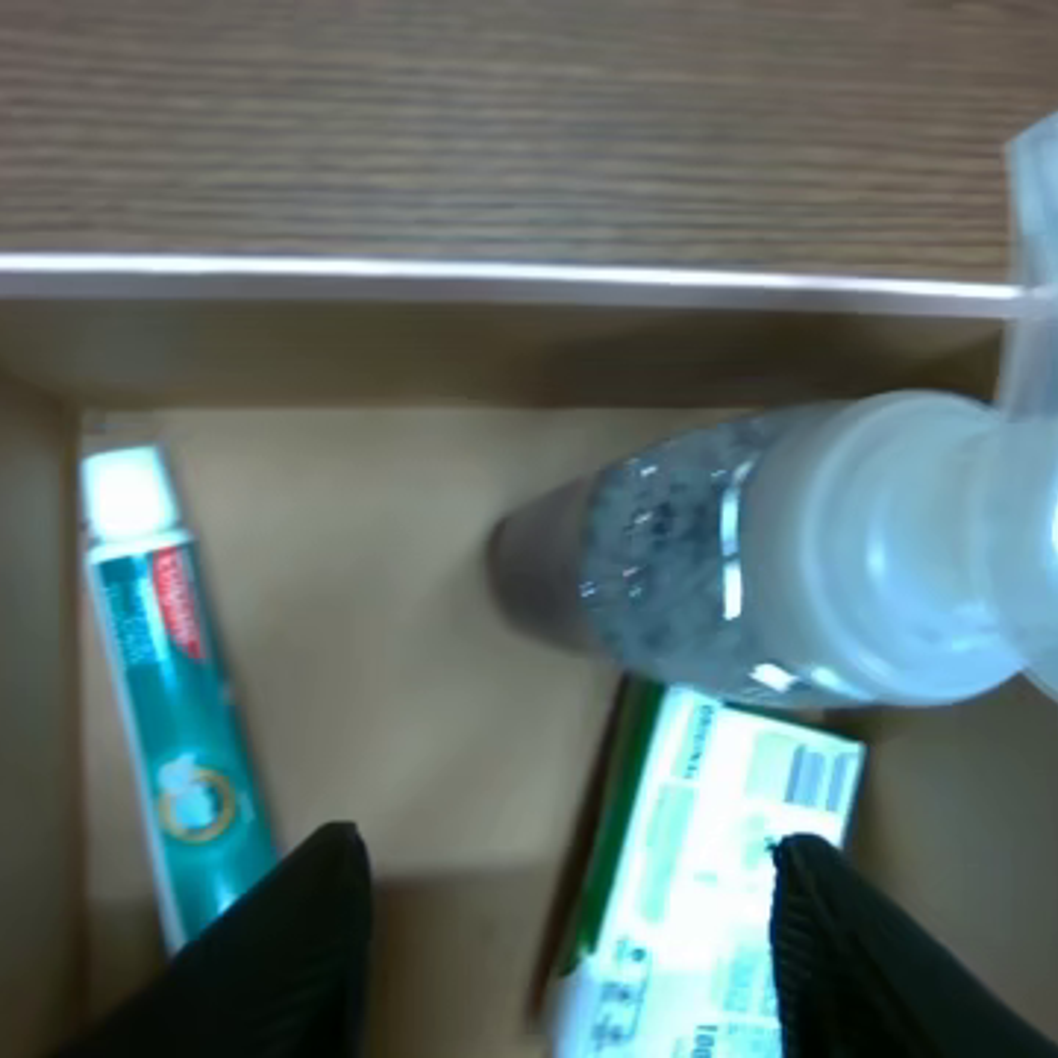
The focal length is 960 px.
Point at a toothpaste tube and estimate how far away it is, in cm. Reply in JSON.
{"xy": [207, 827], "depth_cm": 20.2}
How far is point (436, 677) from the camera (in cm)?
23.0
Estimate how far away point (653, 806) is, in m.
0.213
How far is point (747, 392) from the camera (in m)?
0.225
